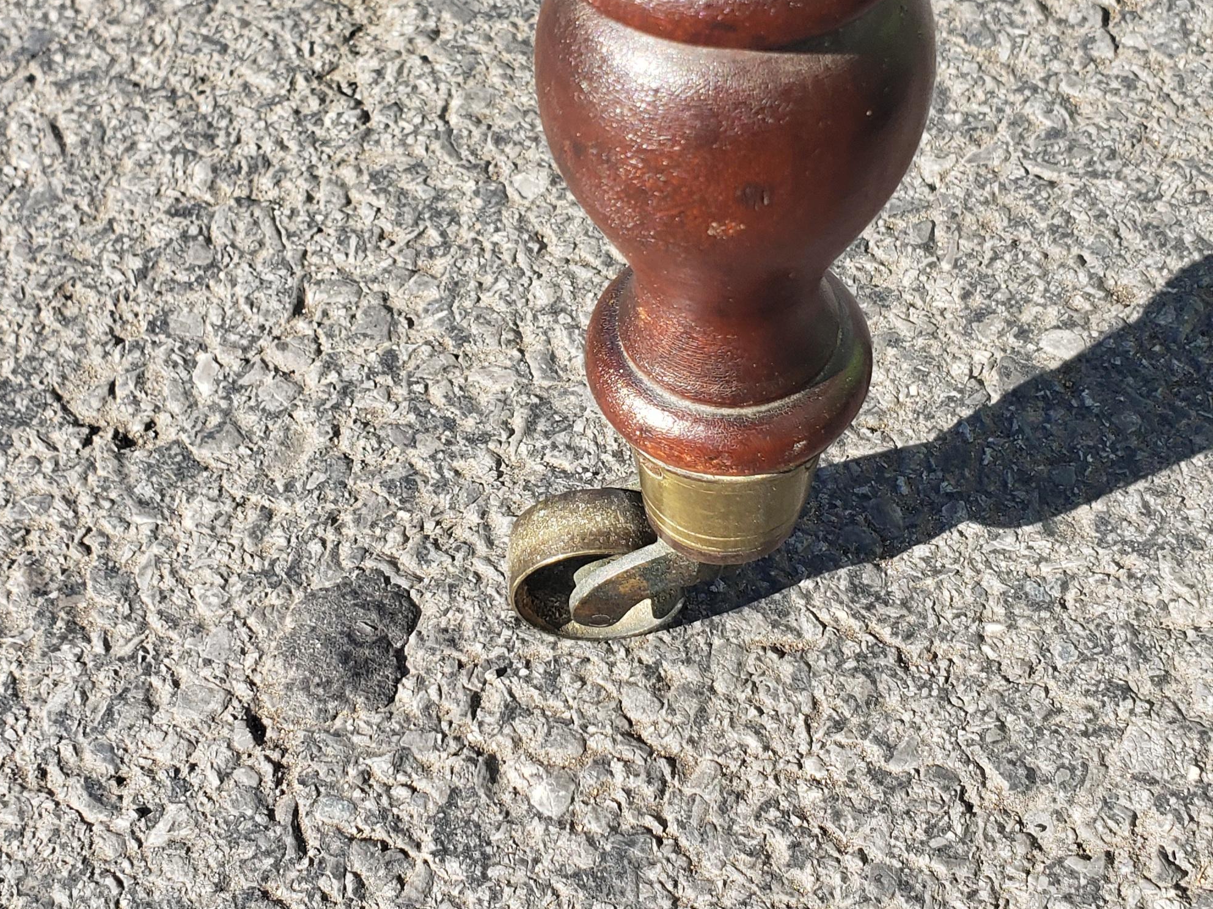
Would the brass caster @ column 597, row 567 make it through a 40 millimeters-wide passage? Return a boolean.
true

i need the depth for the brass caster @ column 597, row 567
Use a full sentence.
The distance between the camera and the brass caster @ column 597, row 567 comes out to 538 millimeters.

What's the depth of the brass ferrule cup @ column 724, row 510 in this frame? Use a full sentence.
The distance between the lens and the brass ferrule cup @ column 724, row 510 is 505 millimeters.

